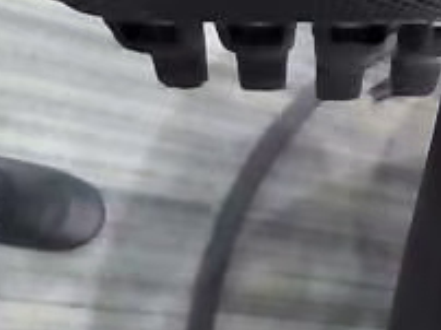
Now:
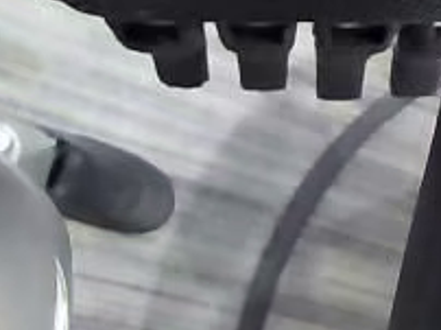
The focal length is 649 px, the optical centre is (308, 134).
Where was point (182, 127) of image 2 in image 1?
[106, 137]
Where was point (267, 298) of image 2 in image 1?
[214, 297]
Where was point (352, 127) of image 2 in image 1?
[281, 118]
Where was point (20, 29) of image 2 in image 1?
out of view
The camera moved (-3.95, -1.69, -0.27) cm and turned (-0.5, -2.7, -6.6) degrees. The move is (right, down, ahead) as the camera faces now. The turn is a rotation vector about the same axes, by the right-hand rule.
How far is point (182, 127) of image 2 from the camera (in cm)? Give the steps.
Same point in image 1: (106, 137)
Lens distortion: small
Without the rotation = (106, 137) rotated by (0.5, 2.7, 6.6) degrees = (140, 110)
Disparity in x = 140 - 182 = -42 px
Pixels from centre = 140 - 308 = -168 px
Depth = (focal length * move right - pixels from centre * move ahead) / disparity = (649 * (-3.95) - (-168) * (-0.27)) / (-42) = (-2563.55 - 45.36) / (-42) = -2608.91 / (-42) = 62.1 cm
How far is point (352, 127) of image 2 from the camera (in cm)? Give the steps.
Same point in image 1: (281, 118)
Lens distortion: small
Without the rotation = (281, 118) rotated by (0.5, 2.7, 6.6) degrees = (314, 111)
Disparity in x = 314 - 352 = -38 px
Pixels from centre = 314 - 308 = 6 px
Depth = (focal length * move right - pixels from centre * move ahead) / disparity = (649 * (-3.95) - 6 * (-0.27)) / (-38) = (-2563.55 - (-1.62)) / (-38) = -2561.93 / (-38) = 67.4 cm
